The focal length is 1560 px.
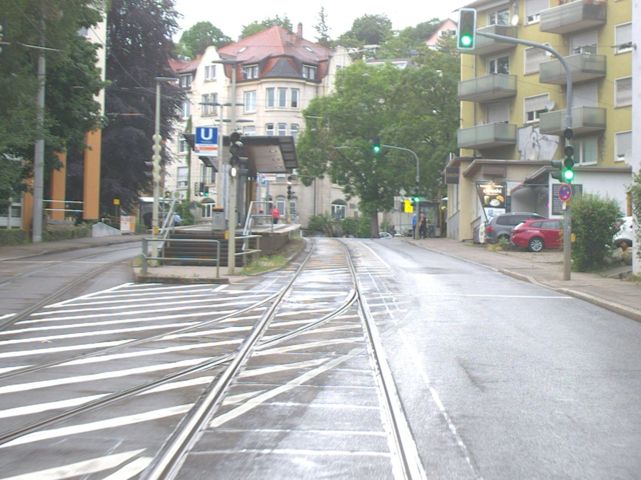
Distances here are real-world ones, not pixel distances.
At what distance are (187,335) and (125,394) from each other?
596cm

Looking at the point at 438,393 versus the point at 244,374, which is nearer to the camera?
the point at 438,393

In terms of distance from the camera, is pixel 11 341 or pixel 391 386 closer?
pixel 391 386

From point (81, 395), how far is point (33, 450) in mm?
3190

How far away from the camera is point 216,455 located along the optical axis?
984 centimetres

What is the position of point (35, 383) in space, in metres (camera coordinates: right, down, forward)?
(-2.53, 1.27, 13.85)

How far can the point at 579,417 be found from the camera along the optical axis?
12.2 m

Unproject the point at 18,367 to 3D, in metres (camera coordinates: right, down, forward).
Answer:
(-2.91, 1.23, 15.07)

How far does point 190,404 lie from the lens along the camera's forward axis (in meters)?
12.3

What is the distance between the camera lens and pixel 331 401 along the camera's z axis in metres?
12.7

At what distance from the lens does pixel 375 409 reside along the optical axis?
483 inches

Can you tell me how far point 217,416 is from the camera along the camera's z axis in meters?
11.9

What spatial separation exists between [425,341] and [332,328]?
7.11 feet

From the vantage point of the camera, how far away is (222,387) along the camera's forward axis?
44.6 ft

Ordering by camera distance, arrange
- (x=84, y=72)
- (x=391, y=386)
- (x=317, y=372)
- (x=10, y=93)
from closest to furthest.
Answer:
(x=391, y=386), (x=317, y=372), (x=10, y=93), (x=84, y=72)

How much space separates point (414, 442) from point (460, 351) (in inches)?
274

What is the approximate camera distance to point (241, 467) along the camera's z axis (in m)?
9.32

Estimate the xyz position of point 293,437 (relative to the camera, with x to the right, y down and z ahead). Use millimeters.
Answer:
(-180, 1319, 10497)

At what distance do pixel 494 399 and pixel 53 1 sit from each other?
157 feet

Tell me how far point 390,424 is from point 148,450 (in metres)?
2.33

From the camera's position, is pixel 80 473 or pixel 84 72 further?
pixel 84 72

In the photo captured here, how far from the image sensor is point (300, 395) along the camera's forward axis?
13.2 meters

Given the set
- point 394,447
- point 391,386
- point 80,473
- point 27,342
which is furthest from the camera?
point 27,342
